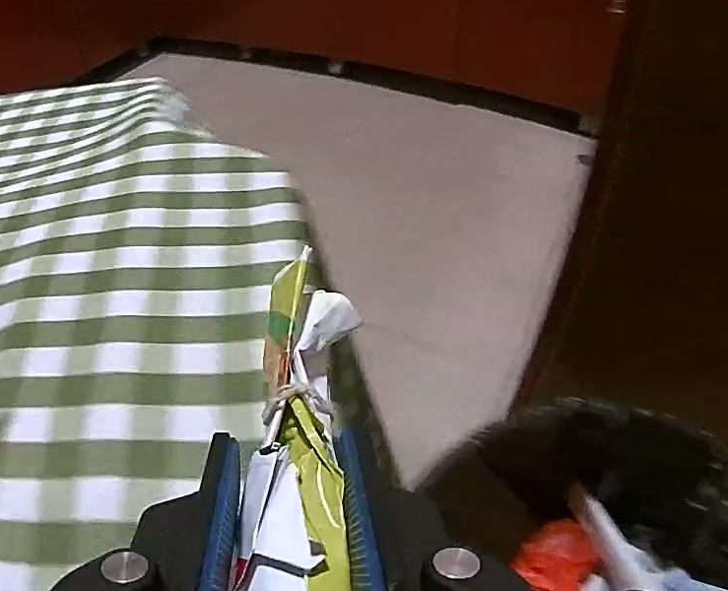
Question: What's the camera's distance to the dark bin near (673, 458) in cm?
Answer: Maybe 26.8 centimeters.

Question: Tell me how far into the scene point (524, 20) sits, measured from the camera. Answer in cm.
Answer: It's about 142.7 centimeters away.

Question: Estimate the true distance between the dark bin near (673, 458) and point (518, 471). Answer in cm.
Answer: The distance is about 8.1 centimeters.

Question: Figure out whether point (581, 350) or point (103, 196) is nearer the camera.
Answer: Point (103, 196) is closest.

Question: What's the extra depth of point (344, 99) beyond point (692, 78) in cm?
Answer: Just about 128.3 centimeters.

Question: How distant is point (581, 350) from point (103, 196) in cm?
Answer: Approximately 51.1 centimeters.

Question: Report the point-to-point distance between point (692, 78) and point (524, 20). Answer in cm.
Answer: Around 117.7 centimeters, point to point.

Question: Let me check the distance from point (344, 99) to point (231, 366). Answer in cm.
Answer: I'd say 159.4 centimeters.

